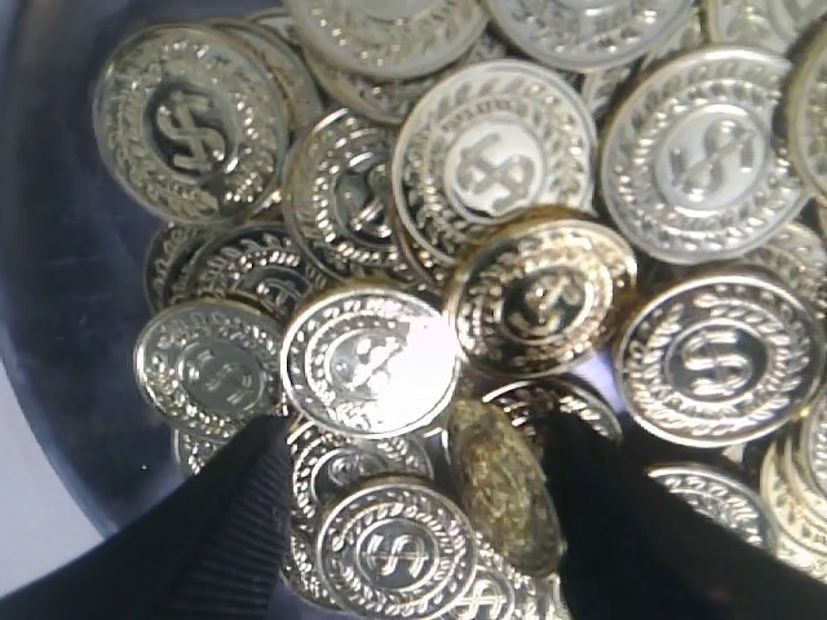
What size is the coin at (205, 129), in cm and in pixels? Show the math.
True size ≈ 3.3 cm
Endpoints: (96, 93), (282, 155)
Size in pixels = √((282 - 96)² + (155 - 93)²) = 196 px
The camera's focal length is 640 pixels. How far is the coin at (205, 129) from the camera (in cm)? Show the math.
Distance from the camera = focal length · true size / size in pixels = 640 · 3.3 / 196 = 10.8 cm
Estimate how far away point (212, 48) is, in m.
0.106
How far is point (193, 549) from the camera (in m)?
0.073
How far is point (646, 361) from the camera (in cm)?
11.3
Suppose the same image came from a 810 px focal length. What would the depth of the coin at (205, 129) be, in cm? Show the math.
Distance from the camera = focal length · true size / size in pixels = 810 · 3.3 / 196 = 13.6 cm
